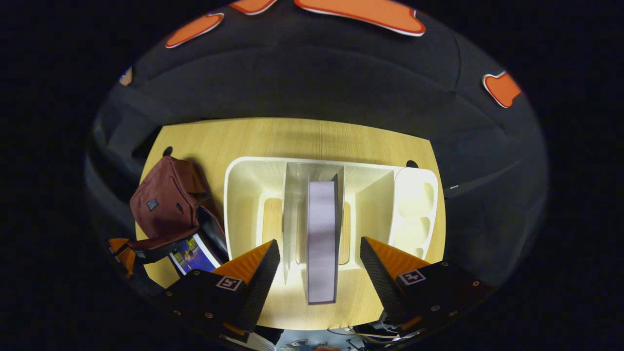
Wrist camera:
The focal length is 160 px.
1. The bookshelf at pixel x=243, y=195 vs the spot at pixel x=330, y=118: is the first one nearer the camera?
Yep
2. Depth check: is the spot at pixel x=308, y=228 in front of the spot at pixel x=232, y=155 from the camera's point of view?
Yep
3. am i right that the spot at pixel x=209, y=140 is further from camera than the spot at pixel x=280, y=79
Yep
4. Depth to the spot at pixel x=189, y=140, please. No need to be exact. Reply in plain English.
It's roughly 39 centimeters from the lens.
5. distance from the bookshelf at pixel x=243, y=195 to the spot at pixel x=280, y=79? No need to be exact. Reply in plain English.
25 centimeters or so.
